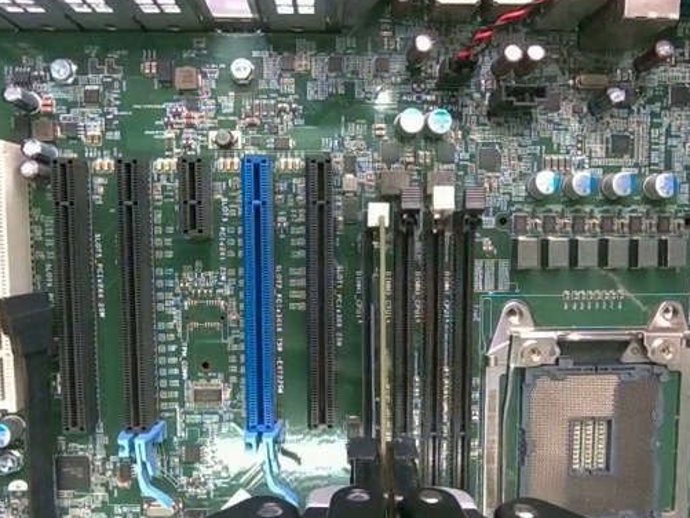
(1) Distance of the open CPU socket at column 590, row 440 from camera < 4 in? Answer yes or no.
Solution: no
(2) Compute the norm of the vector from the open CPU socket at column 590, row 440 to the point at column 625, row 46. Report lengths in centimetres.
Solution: Just about 13.5 cm.
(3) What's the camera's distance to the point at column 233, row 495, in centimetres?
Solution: The depth is 18.8 cm.
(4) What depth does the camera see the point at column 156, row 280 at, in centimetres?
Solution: 18.4 cm.
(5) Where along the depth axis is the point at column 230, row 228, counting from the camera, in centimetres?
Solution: Close to 18.4 cm.
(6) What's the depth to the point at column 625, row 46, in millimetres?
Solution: Roughly 178 mm.
